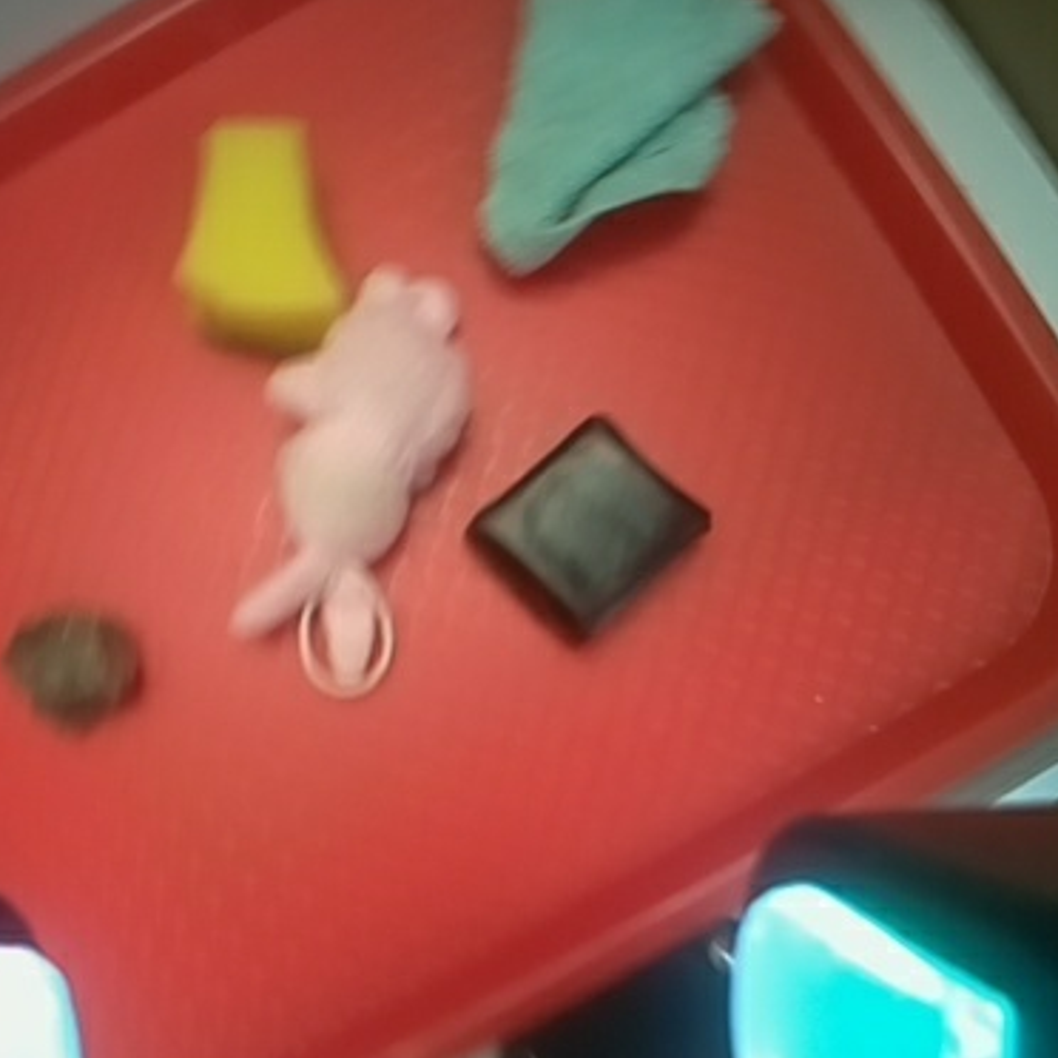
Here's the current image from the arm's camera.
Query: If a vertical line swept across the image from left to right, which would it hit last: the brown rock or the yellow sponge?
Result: the yellow sponge
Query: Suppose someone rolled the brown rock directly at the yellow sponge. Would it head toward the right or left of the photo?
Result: right
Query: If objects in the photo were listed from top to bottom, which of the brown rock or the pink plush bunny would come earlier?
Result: the pink plush bunny
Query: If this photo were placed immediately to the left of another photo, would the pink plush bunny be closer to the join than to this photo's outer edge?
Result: no
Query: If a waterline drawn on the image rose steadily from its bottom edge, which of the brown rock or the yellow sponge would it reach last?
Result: the yellow sponge
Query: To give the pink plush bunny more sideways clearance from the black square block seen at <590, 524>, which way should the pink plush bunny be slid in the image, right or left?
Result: left
